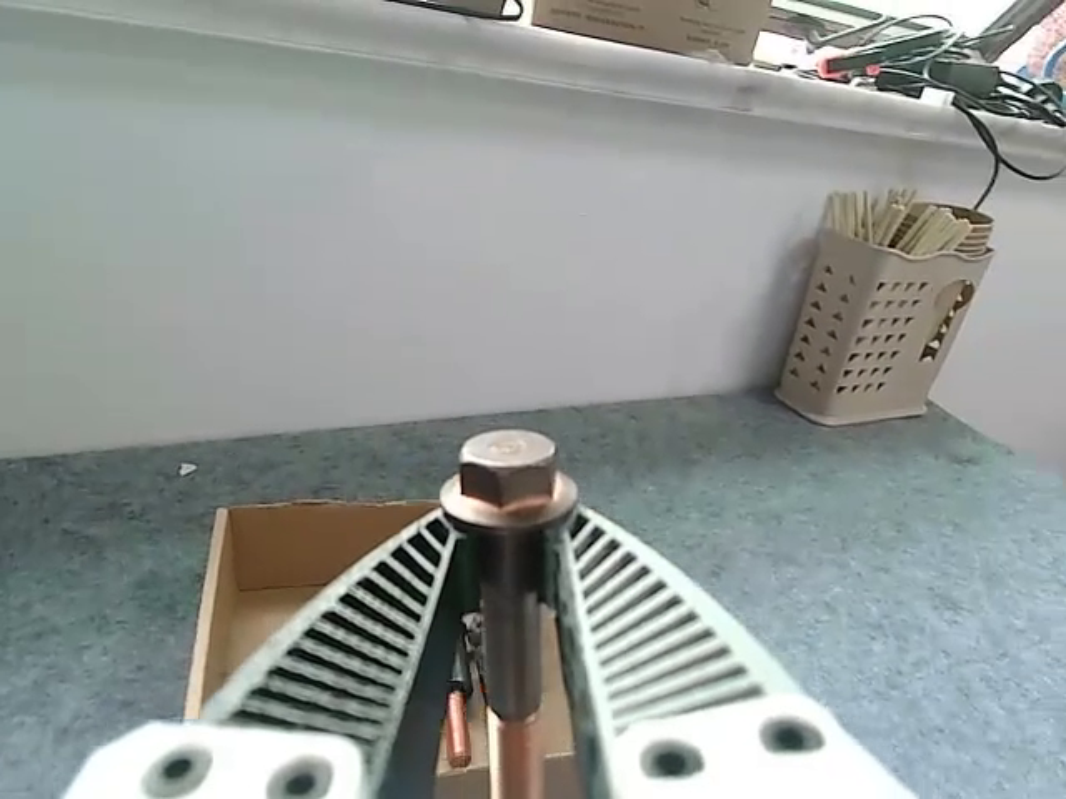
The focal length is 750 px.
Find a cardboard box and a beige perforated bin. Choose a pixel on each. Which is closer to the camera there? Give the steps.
Cardboard box: at (275, 553), depth ~ 36.4 cm
Beige perforated bin: at (883, 315), depth ~ 62.2 cm
Depths: 36.4 < 62.2
Answer: cardboard box
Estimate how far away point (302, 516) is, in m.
0.360
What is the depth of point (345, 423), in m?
0.527
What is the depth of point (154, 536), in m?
0.398
